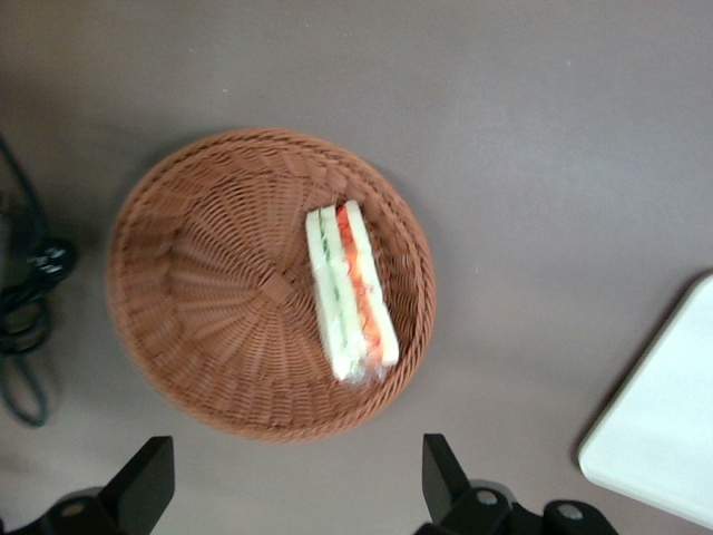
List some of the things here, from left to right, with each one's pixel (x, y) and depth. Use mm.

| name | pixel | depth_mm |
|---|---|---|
| black power cable | [26, 324] | 445 |
| brown wicker basket | [210, 281] | 411 |
| wrapped sandwich | [359, 339] | 309 |
| white rectangular board | [652, 445] | 465 |

